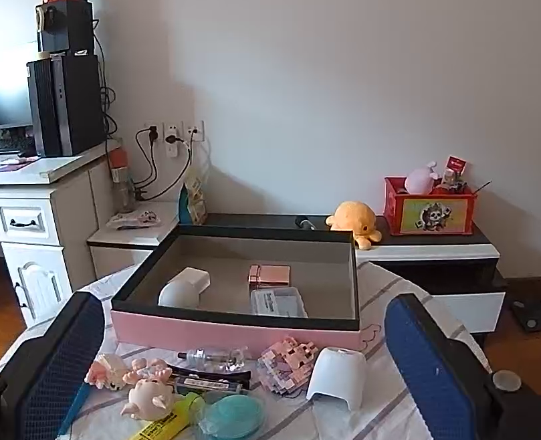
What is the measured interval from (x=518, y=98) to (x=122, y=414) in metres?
1.756

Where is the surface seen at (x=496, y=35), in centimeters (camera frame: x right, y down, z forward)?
(93.5, -72.5, 137.0)

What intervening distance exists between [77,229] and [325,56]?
1115 millimetres

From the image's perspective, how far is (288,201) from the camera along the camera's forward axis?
1683 millimetres

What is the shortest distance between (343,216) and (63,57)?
1132 mm

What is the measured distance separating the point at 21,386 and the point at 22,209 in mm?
1371

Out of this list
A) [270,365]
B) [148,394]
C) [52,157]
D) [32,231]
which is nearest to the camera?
[148,394]

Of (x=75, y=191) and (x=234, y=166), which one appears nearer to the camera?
(x=75, y=191)

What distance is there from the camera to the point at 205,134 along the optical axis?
1617 mm

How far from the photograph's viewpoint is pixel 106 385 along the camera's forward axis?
37.3 centimetres

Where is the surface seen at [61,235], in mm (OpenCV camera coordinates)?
(-692, 61, 1246)

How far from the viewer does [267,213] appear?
1709mm

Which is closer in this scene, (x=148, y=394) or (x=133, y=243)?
(x=148, y=394)

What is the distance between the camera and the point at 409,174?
5.248 ft

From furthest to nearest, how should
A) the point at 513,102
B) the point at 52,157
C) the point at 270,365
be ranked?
the point at 513,102 > the point at 52,157 > the point at 270,365

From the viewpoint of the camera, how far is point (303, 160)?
1620mm

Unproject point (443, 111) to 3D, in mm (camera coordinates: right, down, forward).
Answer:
(696, -419, 1501)

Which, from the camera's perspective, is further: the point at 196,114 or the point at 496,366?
the point at 196,114

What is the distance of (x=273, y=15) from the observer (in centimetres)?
143.3

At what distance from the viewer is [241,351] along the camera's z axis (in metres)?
0.428

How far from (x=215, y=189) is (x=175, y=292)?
126.5cm

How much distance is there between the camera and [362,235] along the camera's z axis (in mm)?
1390

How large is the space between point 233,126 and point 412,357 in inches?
61.31
